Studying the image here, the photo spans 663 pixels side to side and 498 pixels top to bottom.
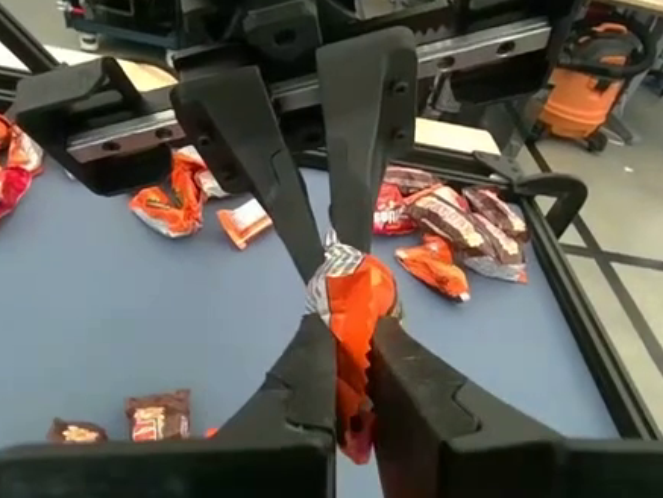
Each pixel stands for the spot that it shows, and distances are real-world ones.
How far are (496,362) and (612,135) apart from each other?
130.94 inches

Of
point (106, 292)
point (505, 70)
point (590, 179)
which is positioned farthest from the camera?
point (590, 179)

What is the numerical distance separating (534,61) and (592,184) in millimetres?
2797

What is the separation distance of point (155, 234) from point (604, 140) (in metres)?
3.13

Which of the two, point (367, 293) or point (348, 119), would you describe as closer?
point (367, 293)

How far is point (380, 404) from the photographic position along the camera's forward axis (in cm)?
8.5

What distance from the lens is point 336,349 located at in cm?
8.9

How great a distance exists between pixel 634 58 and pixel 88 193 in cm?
315.0

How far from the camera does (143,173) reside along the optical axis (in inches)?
7.77

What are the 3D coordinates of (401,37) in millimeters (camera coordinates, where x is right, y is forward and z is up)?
(20, 142, 61)

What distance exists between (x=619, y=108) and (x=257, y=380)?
404.1 centimetres

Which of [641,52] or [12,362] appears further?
[641,52]

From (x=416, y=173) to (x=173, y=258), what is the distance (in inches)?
10.99

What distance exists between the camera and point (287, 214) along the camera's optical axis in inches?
5.62

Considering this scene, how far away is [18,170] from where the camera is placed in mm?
414

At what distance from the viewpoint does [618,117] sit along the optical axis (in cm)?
339.3

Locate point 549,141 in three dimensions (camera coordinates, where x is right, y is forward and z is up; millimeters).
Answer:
(1274, 2934, 626)

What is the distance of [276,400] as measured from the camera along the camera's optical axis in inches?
2.68

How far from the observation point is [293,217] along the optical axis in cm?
14.2

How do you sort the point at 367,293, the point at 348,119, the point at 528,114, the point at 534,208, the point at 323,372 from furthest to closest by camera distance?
the point at 528,114 → the point at 534,208 → the point at 348,119 → the point at 367,293 → the point at 323,372

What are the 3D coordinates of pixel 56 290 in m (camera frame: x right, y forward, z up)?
(-0.209, 0.361, -0.032)

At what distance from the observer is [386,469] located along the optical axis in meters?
0.08

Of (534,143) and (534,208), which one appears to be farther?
(534,143)
